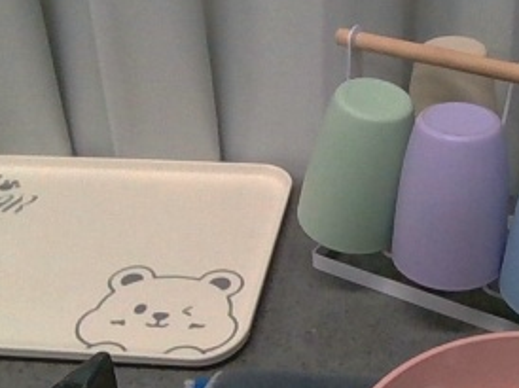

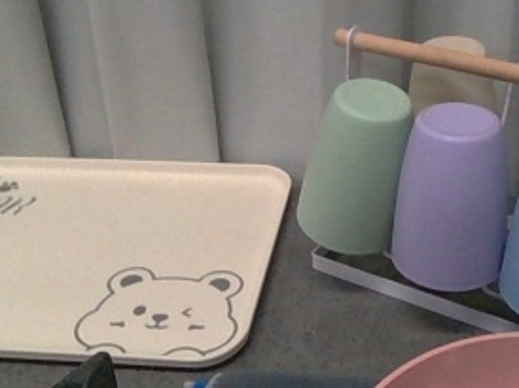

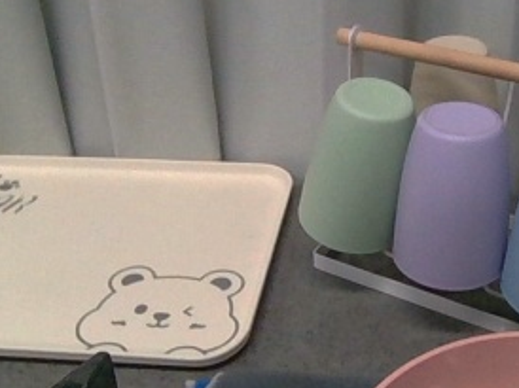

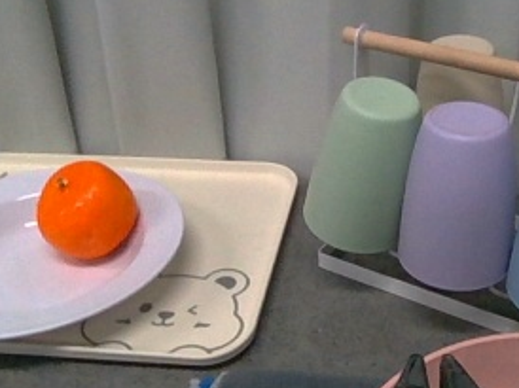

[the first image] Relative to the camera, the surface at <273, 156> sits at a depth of 0.728m.
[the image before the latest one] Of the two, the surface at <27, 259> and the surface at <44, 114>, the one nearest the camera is the surface at <27, 259>.
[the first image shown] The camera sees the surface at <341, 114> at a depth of 0.486m.
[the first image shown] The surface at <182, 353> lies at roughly 0.523m from the camera.
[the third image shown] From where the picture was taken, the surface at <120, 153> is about 0.750m away.
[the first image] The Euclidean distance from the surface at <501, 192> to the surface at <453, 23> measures 0.233m.
